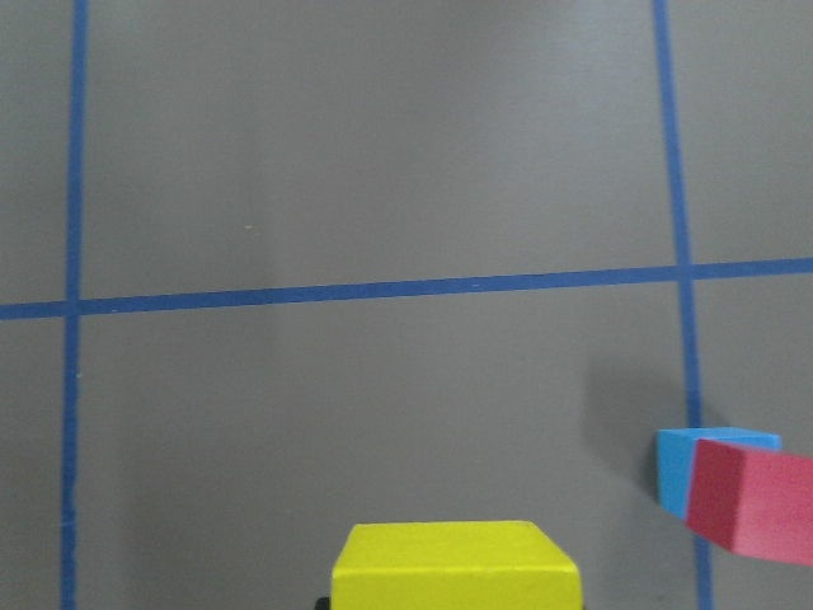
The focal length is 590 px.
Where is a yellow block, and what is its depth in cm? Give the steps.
Location: (454, 564)
Opposite edges: (334, 565), (576, 565)
Apparent size = 576 - 334 = 242 px
Real size ≈ 5.5 cm
Depth = focal length * real size / apparent size = 590 * 5.5 / 242 = 13.4 cm
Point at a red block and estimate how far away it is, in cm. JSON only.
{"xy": [757, 515], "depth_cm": 27.5}
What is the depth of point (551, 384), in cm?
38.0
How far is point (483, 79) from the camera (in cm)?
39.7
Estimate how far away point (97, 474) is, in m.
0.377
